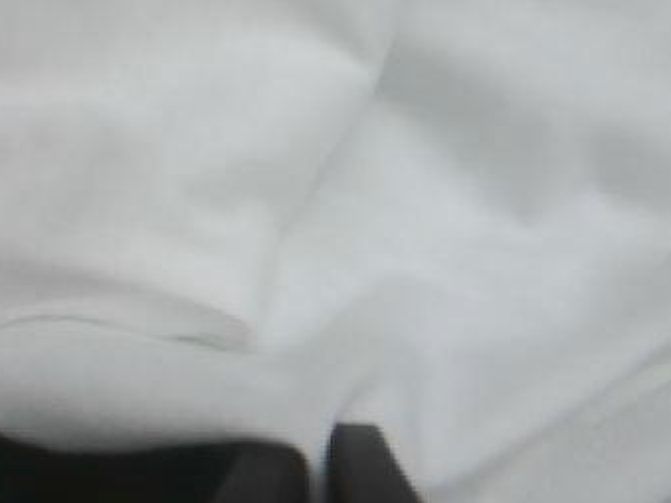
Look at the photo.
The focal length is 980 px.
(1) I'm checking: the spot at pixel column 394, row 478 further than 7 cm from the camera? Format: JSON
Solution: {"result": true}
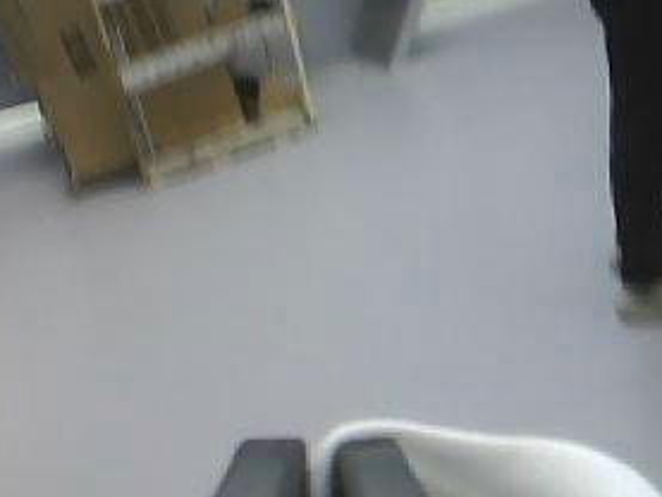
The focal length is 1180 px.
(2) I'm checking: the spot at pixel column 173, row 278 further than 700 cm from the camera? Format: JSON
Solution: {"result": false}
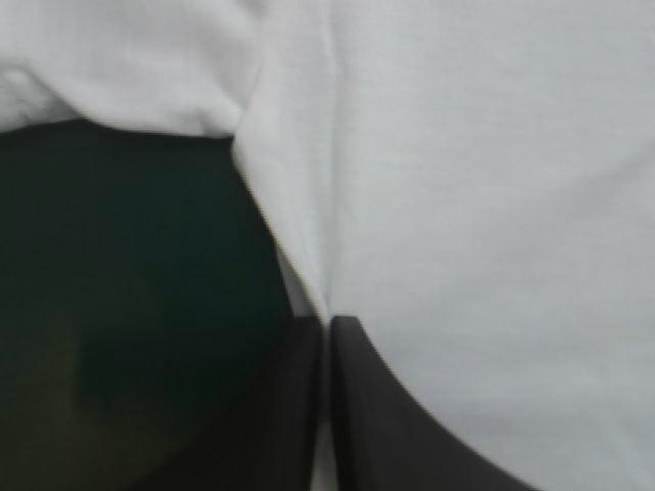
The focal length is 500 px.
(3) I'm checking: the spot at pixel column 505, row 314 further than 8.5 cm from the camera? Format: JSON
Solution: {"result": true}
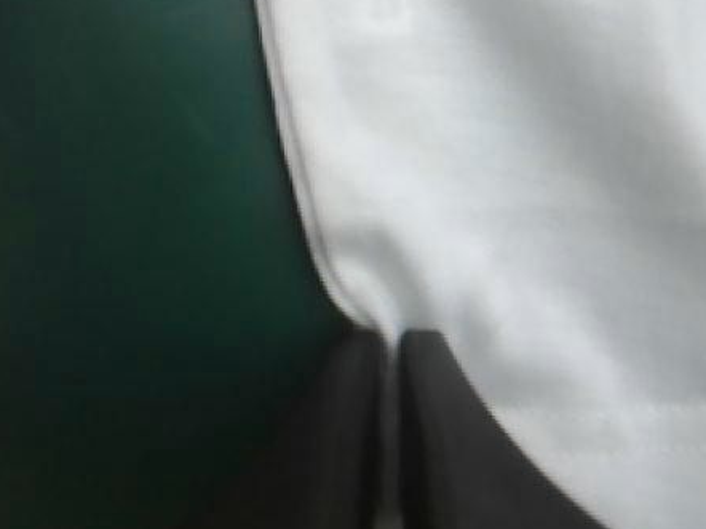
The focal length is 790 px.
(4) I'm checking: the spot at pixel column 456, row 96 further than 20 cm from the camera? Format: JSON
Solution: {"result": false}
